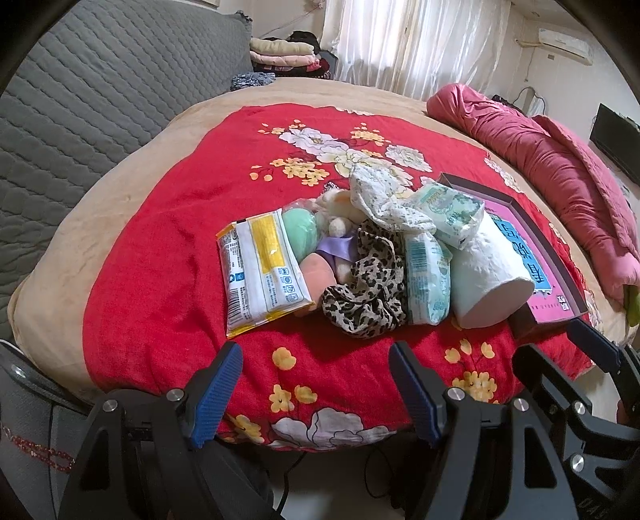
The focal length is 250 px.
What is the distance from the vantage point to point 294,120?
526 mm

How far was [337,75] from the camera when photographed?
1.995 meters

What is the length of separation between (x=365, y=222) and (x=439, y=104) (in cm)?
121.1

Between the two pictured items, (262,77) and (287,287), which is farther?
(262,77)

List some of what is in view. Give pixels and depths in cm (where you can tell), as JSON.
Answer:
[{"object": "red floral blanket", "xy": [160, 256], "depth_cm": 21.6}, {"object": "plush toy", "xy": [339, 227], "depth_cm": 21.0}, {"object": "white paper roll", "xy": [490, 280], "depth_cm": 17.1}, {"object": "white lace scrunchie", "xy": [384, 200]}, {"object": "leopard scrunchie", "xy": [368, 296], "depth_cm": 17.9}, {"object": "yellow-and-white wipes pack", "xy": [262, 272], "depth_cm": 19.5}]

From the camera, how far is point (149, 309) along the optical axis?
0.594ft

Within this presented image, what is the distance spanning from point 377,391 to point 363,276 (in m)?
0.096

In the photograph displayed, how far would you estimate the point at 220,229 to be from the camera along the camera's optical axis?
0.820 ft

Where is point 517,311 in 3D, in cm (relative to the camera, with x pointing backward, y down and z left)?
(-21.0, 3.6, -22.8)

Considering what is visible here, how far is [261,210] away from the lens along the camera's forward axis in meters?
0.280

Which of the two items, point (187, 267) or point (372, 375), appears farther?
point (187, 267)

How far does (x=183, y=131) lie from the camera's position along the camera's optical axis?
486 millimetres

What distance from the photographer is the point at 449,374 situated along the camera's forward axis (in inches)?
7.52

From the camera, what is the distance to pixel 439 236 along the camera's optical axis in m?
0.204

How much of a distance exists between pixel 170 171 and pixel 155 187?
0.153 feet

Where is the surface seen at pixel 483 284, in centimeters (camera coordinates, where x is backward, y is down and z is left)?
(-17.6, 0.4, -14.2)

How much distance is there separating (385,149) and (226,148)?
342 mm

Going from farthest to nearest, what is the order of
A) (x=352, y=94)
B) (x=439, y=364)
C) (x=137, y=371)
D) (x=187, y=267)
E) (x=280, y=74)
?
(x=280, y=74)
(x=352, y=94)
(x=187, y=267)
(x=439, y=364)
(x=137, y=371)
